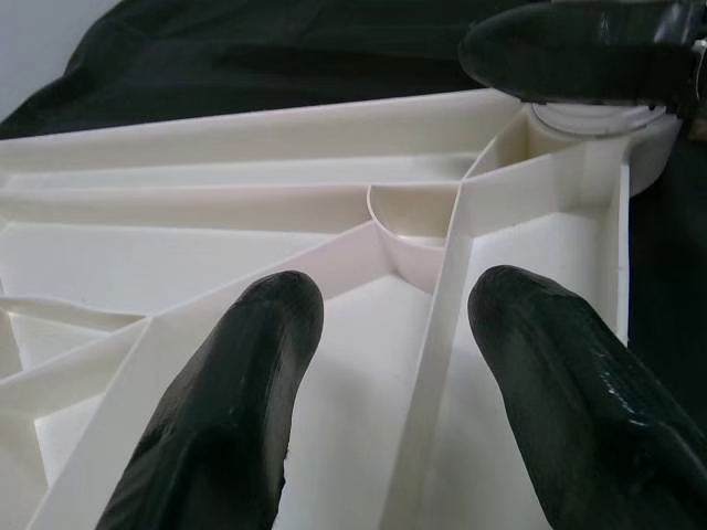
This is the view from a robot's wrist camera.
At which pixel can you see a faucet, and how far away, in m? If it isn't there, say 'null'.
null
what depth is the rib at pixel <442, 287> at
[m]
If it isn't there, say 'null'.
0.152 m
